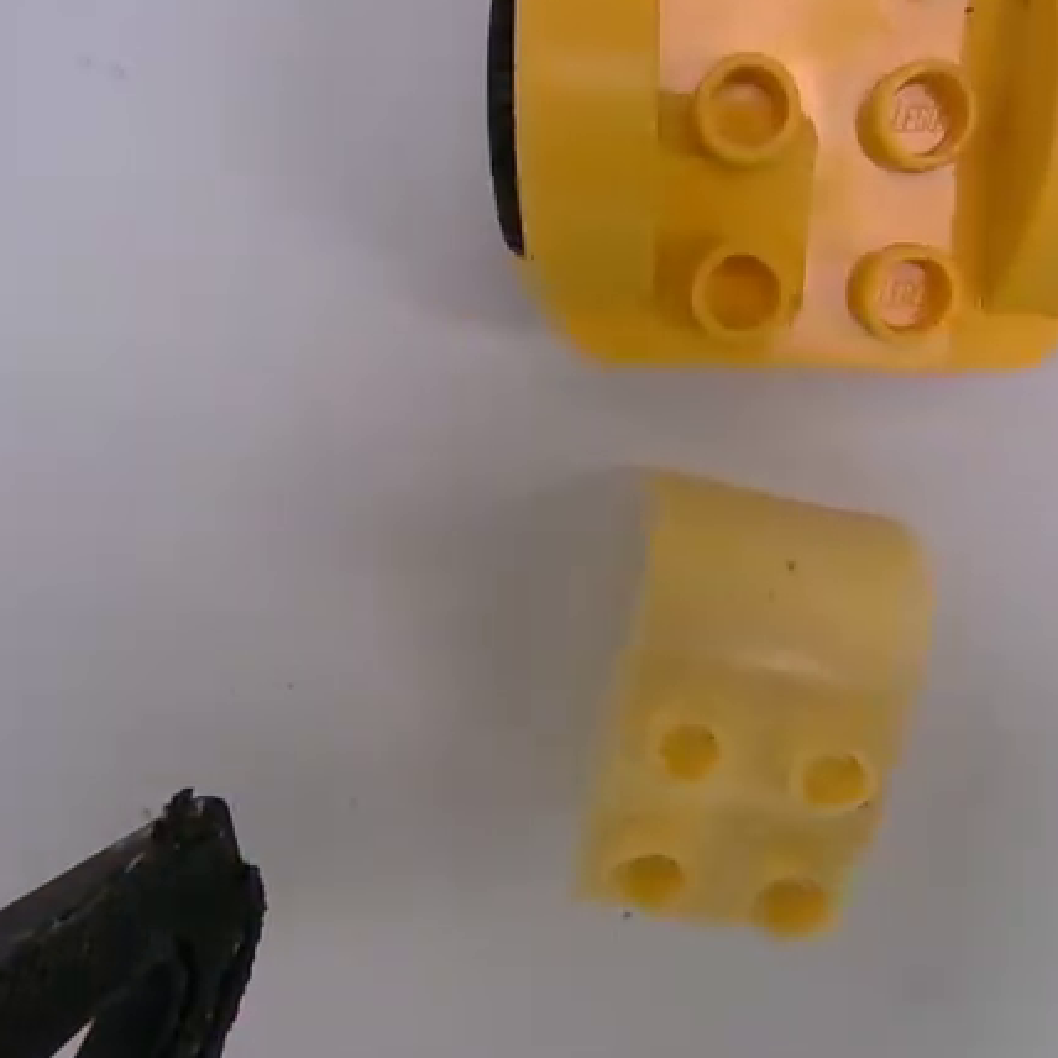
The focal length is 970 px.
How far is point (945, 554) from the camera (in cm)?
12.2
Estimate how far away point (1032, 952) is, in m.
0.139
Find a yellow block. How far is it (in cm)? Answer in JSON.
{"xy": [760, 700], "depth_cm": 9.9}
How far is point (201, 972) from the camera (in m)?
0.086
